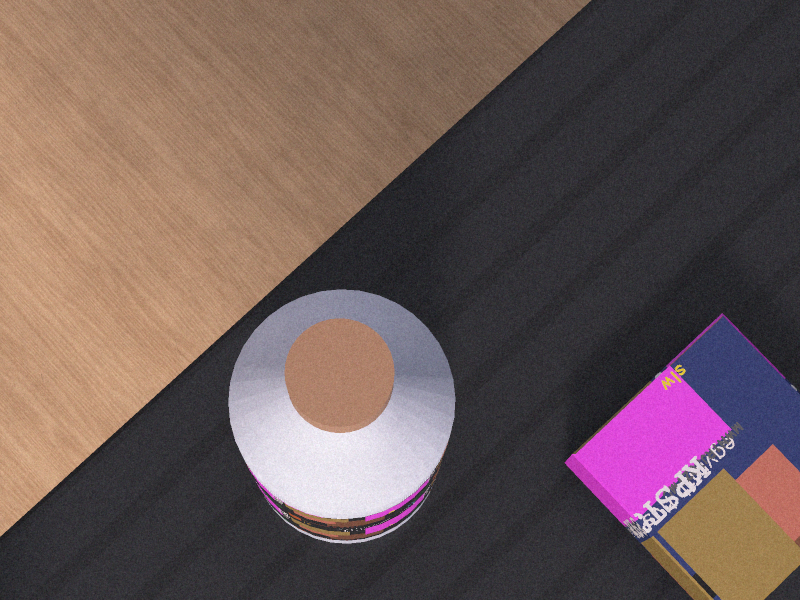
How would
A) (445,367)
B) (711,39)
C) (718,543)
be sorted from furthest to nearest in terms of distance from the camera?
(711,39) > (718,543) > (445,367)

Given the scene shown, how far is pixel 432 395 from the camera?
55.3cm

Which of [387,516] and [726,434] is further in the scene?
[726,434]

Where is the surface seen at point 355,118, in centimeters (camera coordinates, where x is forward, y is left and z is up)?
(166.9, 3.9, 16.1)

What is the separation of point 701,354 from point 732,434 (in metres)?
0.030

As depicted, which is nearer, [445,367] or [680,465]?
[445,367]

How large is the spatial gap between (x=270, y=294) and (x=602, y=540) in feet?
0.493

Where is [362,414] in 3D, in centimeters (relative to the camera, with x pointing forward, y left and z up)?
(51.1, 1.0, -3.1)

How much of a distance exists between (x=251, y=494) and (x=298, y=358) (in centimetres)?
17.3

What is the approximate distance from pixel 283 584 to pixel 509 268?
14.2cm

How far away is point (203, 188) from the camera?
165.4 centimetres

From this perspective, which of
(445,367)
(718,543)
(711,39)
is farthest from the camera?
(711,39)

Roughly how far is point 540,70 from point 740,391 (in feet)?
0.477

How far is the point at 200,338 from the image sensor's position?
1627 mm

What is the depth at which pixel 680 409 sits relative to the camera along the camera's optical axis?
2.155ft

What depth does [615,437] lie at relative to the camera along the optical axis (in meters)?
0.654

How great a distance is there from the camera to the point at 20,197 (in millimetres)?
1650

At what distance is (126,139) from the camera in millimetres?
1662

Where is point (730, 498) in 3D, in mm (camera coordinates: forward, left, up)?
(651, -114, -69)

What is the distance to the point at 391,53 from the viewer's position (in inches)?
66.22

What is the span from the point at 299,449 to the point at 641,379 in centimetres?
18.9

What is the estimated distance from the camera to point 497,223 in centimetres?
69.8
